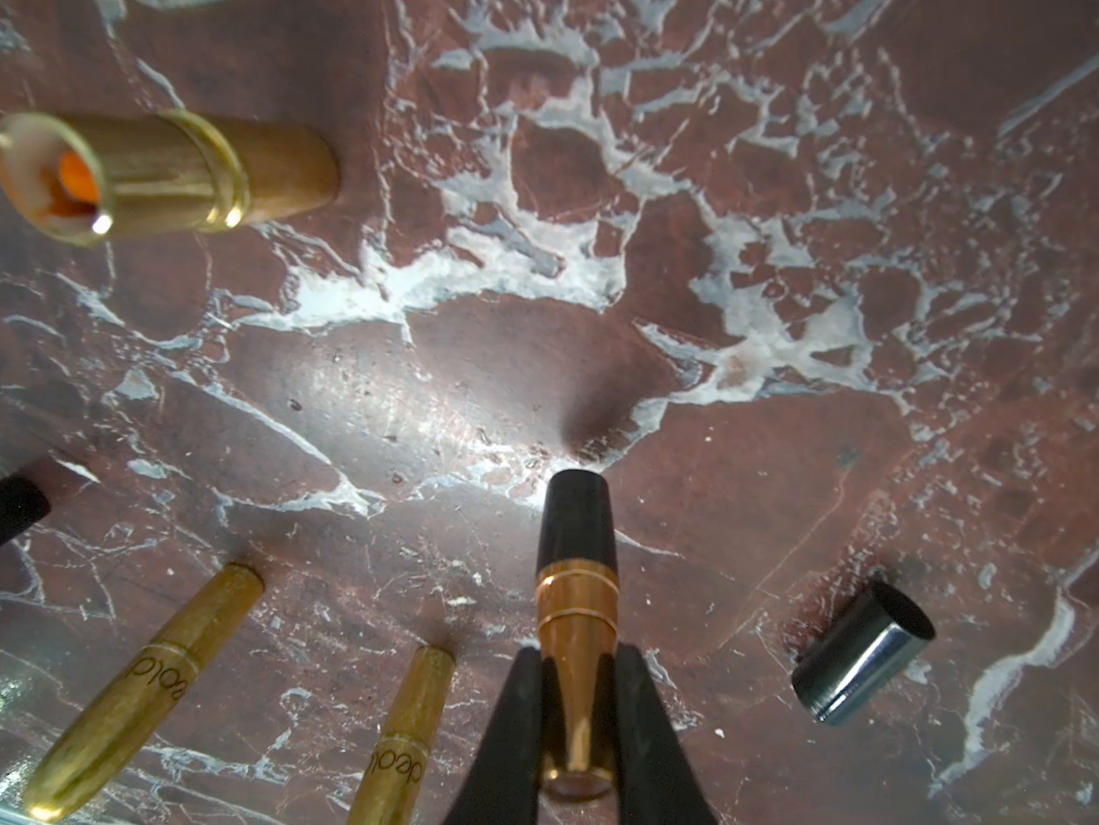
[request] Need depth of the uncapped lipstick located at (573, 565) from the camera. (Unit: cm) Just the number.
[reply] 10.5
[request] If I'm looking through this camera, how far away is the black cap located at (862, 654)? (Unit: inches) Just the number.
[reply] 5.9
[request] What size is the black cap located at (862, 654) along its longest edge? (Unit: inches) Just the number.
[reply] 2.0
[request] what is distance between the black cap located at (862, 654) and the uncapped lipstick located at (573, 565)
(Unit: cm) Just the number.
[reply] 11.2
